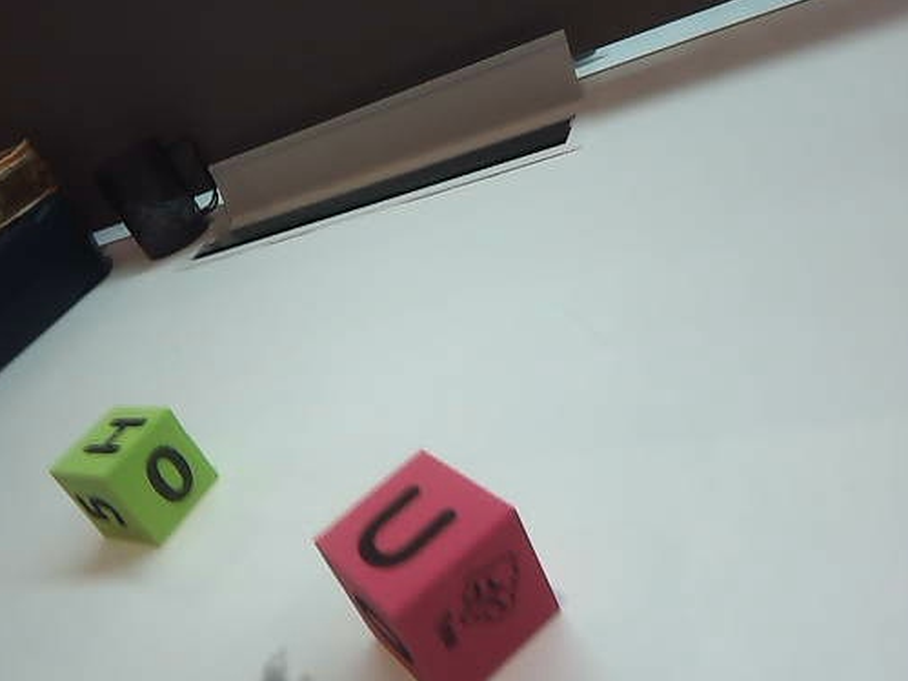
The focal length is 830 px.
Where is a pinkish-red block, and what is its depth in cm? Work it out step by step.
Pixel: (435, 561)
Opposite edges: (369, 494), (517, 647)
Size in the image = sqrt((517 - 369)^2 + (647 - 494)^2) = 213 px
Actual size: about 7.0 cm
Distance from the camera = focal length * actual size / size in the image = 830 * 7.0 / 213 = 27.3 cm
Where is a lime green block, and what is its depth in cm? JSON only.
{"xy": [135, 472], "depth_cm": 41.1}
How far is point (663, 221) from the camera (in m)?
0.459
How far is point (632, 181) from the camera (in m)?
0.517
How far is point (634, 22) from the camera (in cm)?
65.8
